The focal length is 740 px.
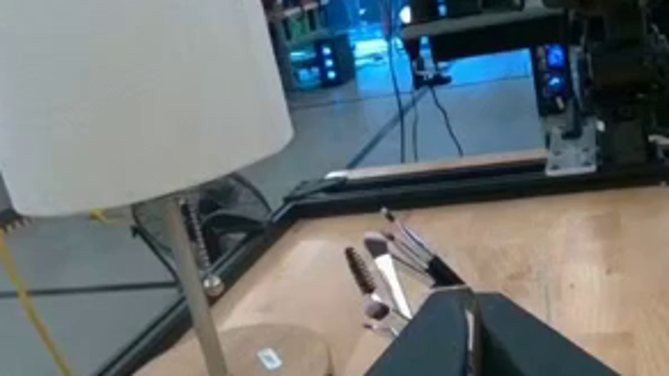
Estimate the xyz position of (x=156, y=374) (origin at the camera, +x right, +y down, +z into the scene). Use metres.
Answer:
(-0.113, 0.120, 0.488)

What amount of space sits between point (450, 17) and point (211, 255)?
0.61 meters

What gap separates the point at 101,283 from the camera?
3433 millimetres

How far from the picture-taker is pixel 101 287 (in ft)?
11.04

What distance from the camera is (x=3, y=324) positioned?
319.6 centimetres

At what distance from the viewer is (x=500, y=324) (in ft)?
0.29

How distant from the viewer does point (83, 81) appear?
1.135 ft

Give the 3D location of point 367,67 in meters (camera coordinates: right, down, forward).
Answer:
(0.236, -0.820, 5.066)

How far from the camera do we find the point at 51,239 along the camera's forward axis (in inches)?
168.43

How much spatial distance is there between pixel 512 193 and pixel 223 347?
37.3 cm

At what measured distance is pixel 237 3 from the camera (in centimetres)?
37.1

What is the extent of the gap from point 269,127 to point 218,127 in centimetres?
3.2

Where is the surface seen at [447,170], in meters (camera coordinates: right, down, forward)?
(0.131, -0.020, 0.845)

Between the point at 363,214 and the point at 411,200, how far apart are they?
56 millimetres

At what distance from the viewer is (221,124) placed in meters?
0.37

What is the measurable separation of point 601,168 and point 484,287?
0.23 meters

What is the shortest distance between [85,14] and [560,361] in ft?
1.01

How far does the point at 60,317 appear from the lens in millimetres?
3145
